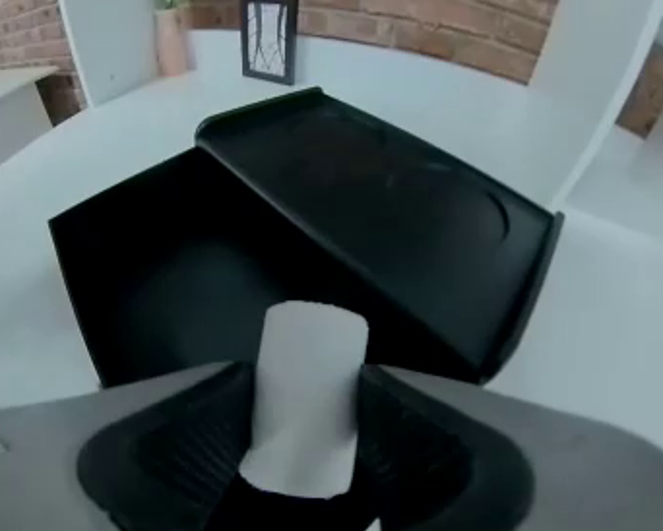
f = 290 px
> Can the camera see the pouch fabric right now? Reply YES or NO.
NO
> Can you see the white cylinder? Reply YES or NO.
YES
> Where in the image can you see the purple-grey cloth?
I can't answer that: there isn't a purple-grey cloth in the photo.
